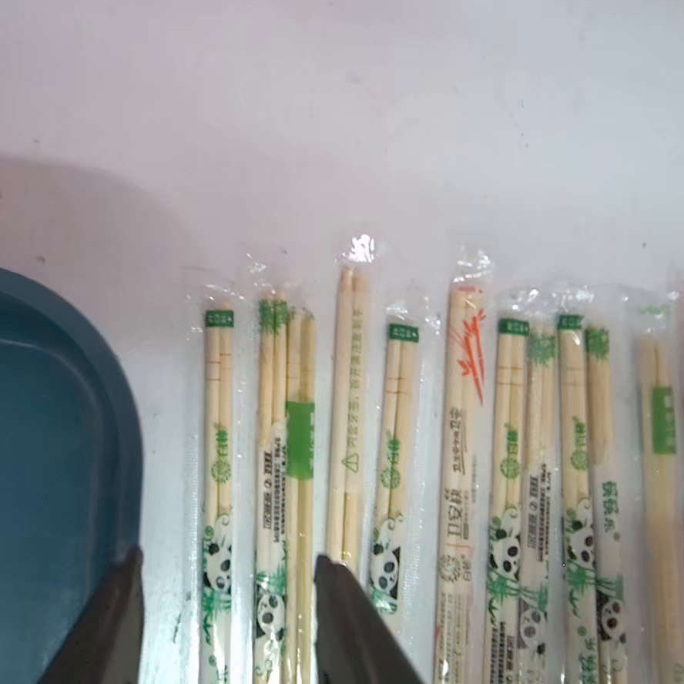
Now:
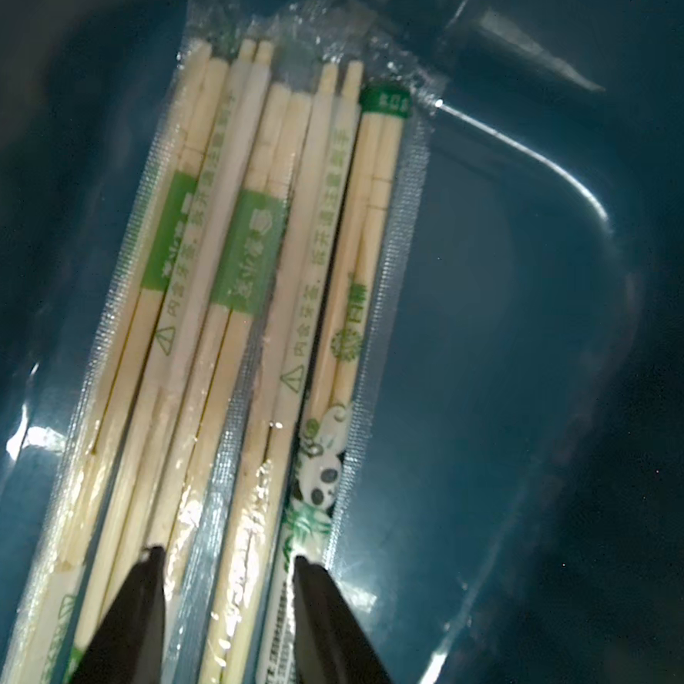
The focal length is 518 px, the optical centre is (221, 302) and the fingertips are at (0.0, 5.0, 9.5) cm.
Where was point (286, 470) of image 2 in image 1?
out of view
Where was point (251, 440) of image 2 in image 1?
out of view
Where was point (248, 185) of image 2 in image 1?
out of view
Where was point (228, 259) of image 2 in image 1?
out of view
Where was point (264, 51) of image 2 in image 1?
out of view
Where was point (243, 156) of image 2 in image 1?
out of view
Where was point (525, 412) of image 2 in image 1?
[69, 500]
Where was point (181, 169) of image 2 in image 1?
out of view
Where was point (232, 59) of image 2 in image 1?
out of view
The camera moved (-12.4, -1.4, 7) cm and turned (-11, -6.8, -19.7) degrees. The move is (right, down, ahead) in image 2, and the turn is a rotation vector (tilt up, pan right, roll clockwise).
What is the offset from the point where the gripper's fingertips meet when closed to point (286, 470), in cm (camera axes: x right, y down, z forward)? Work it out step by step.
In image 1: out of view, so can't triangulate
Depth by eye: about 12.5 cm
Right of the camera: about 1.6 cm
Down from the camera: about 3.8 cm
Offset = (right, down, depth) - fingertips = (1.6, 3.8, 12.5) - (0.0, 5.0, 9.5) = (1.6, -1.2, 3.0) cm
Between the fingers? no
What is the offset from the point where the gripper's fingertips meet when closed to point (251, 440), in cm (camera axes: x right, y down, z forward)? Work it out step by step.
In image 1: out of view, so can't triangulate
Depth by eye: about 12.5 cm
Right of the camera: about 0.7 cm
Down from the camera: about 3.1 cm
Offset = (right, down, depth) - fingertips = (0.7, 3.1, 12.5) - (0.0, 5.0, 9.5) = (0.7, -1.9, 3.0) cm
Between the fingers? no
